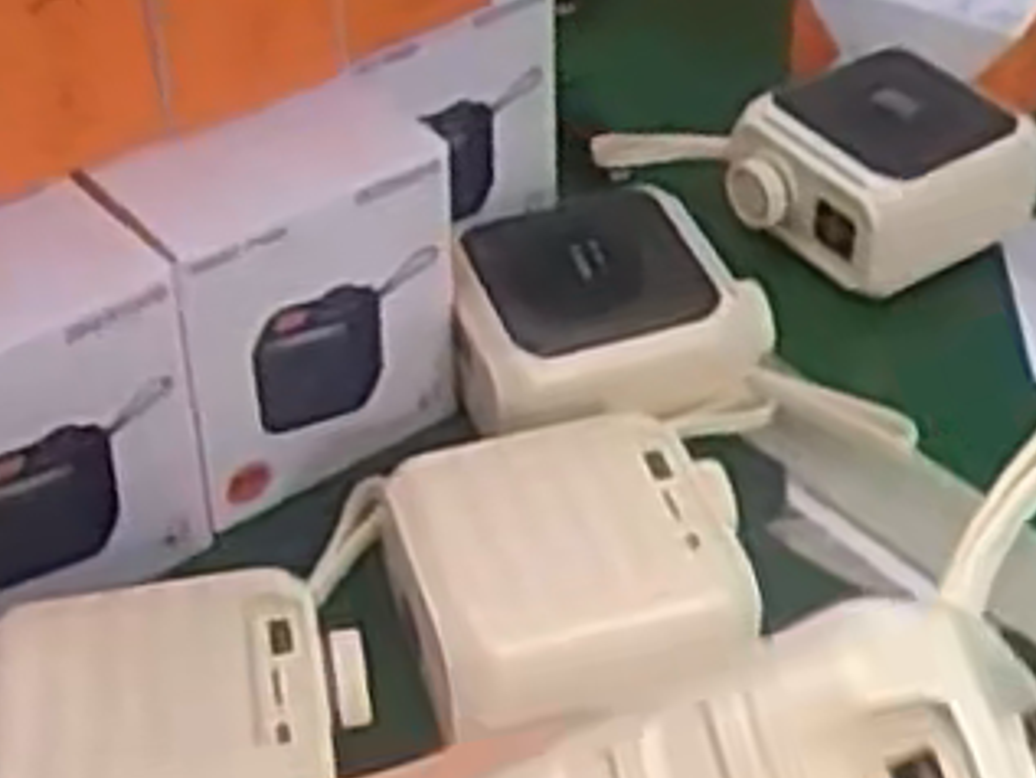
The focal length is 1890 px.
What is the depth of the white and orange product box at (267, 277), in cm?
61.3
